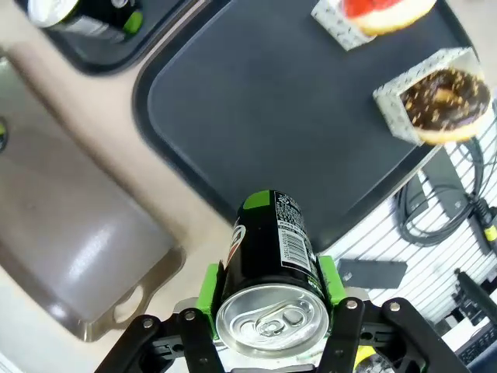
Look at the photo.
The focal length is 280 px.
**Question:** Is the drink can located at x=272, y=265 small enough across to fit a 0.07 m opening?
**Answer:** Yes.

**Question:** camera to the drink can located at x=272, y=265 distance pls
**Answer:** 119 mm.

